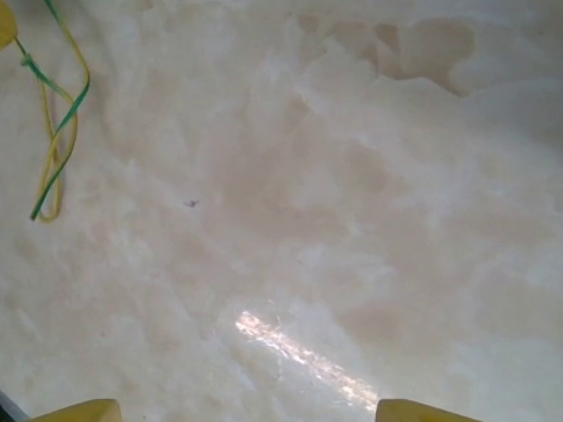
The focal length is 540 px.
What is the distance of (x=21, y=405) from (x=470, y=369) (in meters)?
0.274

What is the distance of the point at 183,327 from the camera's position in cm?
27.0

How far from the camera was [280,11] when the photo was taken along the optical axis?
0.802 ft

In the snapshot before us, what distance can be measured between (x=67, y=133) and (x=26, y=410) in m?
0.177

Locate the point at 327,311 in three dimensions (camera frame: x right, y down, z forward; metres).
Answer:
(0.020, 0.044, 0.236)

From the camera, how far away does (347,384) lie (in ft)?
0.760

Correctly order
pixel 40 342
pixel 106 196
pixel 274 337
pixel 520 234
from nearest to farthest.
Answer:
pixel 520 234 < pixel 274 337 < pixel 106 196 < pixel 40 342

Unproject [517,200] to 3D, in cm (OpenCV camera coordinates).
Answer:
(8.7, -0.4, 20.3)

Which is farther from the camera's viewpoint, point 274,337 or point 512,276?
point 274,337

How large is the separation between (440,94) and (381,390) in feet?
0.404

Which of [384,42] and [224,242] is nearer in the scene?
[384,42]

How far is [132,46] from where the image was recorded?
283 millimetres

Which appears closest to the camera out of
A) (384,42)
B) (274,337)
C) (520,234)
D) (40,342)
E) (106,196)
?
(520,234)

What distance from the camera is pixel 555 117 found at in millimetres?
197

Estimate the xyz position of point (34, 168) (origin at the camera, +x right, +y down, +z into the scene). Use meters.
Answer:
(-0.152, -0.026, 0.318)

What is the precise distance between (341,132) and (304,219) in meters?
0.041

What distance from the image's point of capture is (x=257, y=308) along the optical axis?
0.251 m

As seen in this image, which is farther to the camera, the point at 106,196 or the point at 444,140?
the point at 106,196

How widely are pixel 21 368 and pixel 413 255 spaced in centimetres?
25.7

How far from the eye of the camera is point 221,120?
25.9 cm

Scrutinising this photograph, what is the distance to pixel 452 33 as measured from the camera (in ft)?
0.696

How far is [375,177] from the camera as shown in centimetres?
22.6

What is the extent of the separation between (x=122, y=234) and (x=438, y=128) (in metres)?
0.171
